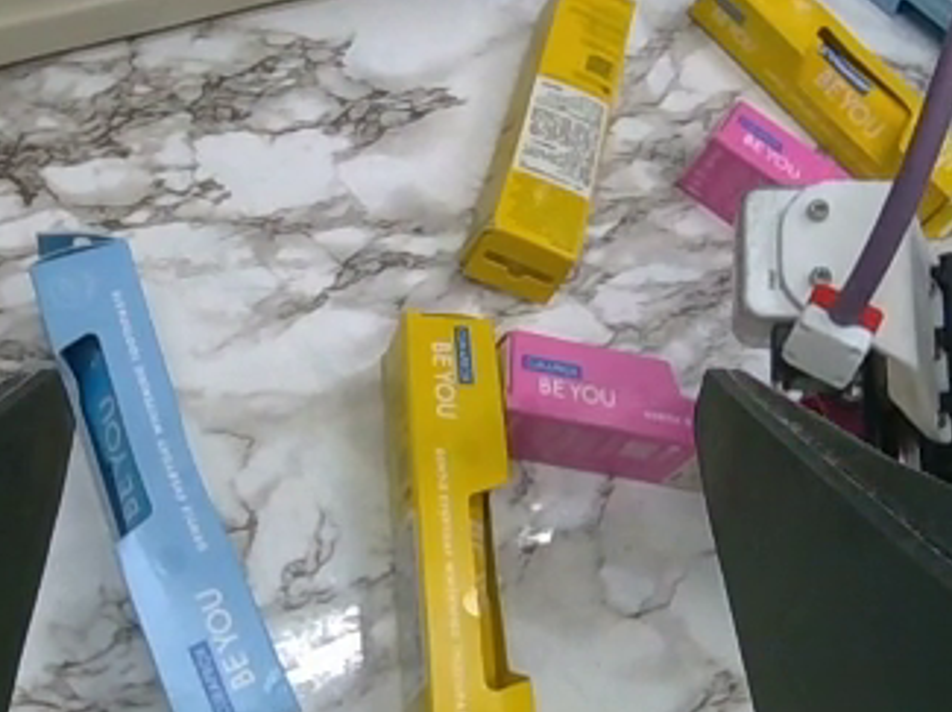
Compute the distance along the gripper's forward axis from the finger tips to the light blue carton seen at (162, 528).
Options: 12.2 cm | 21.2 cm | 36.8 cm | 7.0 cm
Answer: 7.0 cm
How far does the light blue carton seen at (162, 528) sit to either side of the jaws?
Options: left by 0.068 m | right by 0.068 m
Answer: left by 0.068 m
